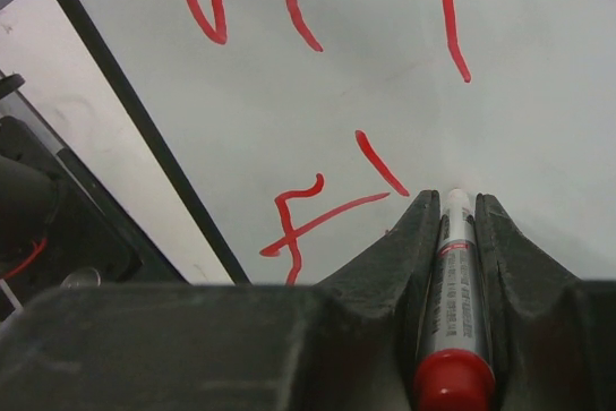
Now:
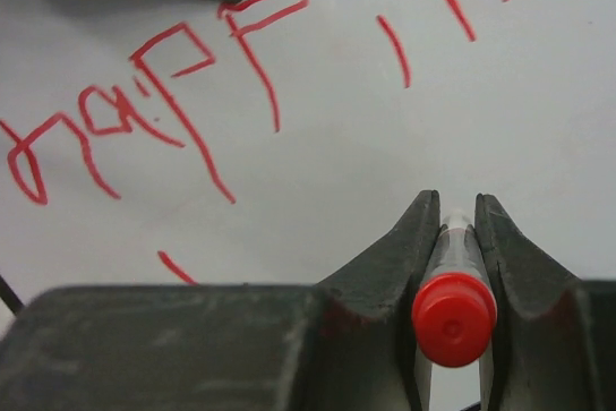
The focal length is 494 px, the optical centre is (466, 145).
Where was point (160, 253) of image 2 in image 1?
[358, 133]
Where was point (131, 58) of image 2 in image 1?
out of view
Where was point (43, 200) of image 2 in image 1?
[221, 38]
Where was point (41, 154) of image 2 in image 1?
out of view
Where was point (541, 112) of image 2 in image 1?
out of view
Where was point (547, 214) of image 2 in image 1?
out of view
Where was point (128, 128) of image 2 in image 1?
out of view
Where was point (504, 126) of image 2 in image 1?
out of view
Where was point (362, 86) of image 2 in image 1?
out of view
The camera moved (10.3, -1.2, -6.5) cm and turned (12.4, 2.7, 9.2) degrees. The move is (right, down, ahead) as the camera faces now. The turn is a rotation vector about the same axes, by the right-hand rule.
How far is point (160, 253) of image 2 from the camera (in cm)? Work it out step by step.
In image 1: (358, 133)
Lens distortion: small
Without the rotation = (358, 133) rotated by (-12.4, -2.7, -9.2) degrees = (339, 261)
Parallax in x = 339 - 160 = 179 px
Pixels from centre = 339 - 466 = -127 px
Depth = (focal length × move right - pixels from centre × move ahead) / parallax = (494 × 10.3 - (-127) × (-6.5)) / 179 = (5088.2 - 825.5) / 179 = 4262.7 / 179 = 23.8 cm
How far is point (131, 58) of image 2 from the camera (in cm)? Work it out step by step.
In image 1: out of view, so can't triangulate
Estimated depth ≈ 21.1 cm
